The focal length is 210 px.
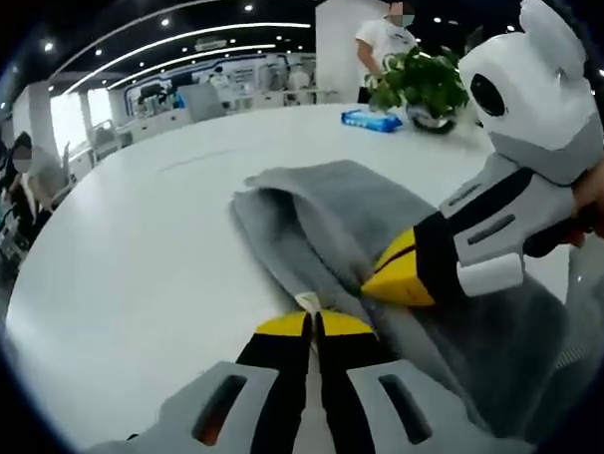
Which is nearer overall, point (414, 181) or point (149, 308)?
point (149, 308)

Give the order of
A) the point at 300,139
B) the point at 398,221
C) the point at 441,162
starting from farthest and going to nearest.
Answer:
the point at 300,139 → the point at 441,162 → the point at 398,221

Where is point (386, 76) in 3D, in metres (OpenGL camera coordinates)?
(0.263, 0.475, -0.505)

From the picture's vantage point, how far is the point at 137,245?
183mm

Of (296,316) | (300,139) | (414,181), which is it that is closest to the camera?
(296,316)

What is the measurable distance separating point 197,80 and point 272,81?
285.1 cm

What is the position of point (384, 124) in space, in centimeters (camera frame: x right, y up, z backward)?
(22.2, 27.9, -49.7)

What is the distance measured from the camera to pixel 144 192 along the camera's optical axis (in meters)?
0.288

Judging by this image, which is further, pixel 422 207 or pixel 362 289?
pixel 422 207

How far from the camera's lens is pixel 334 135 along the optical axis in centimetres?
45.8

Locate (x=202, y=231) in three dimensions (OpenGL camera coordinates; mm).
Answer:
(-101, -5, -199)

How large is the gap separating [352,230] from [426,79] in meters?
0.600

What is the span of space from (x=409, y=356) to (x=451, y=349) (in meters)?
0.027

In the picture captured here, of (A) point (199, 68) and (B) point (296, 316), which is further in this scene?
(A) point (199, 68)

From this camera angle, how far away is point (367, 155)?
35.2cm

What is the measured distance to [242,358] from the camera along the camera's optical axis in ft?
0.213

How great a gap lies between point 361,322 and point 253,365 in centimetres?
5.3

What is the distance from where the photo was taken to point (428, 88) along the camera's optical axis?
0.425 meters

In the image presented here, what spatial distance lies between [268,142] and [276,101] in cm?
242.8

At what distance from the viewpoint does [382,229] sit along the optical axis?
164 mm

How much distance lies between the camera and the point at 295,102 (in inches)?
133.34

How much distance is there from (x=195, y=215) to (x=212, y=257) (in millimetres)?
80

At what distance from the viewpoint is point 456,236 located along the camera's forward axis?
0.271 feet
